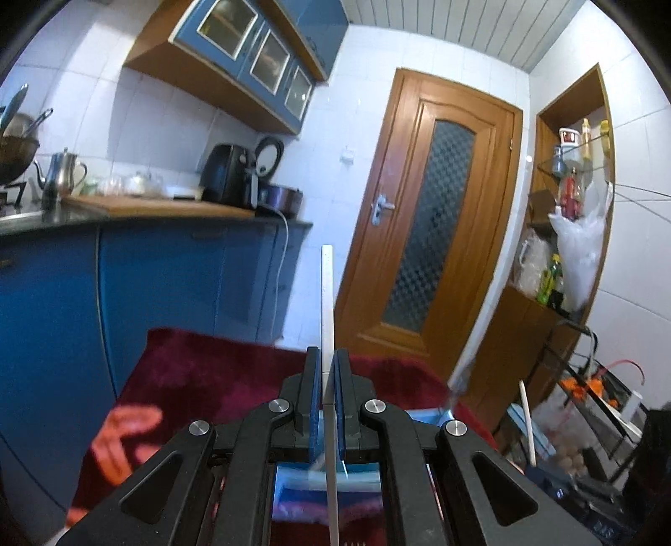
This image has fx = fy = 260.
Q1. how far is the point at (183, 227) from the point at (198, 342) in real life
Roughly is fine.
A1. 14 inches

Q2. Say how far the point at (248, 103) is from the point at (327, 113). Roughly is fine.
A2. 24 inches

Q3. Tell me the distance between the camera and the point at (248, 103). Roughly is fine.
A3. 38 inches

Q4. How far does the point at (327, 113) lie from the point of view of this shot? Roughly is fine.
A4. 54 inches

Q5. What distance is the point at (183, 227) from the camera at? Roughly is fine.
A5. 23 inches

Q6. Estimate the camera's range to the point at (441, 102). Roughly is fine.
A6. 46 inches

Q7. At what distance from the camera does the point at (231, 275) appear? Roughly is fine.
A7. 36 inches

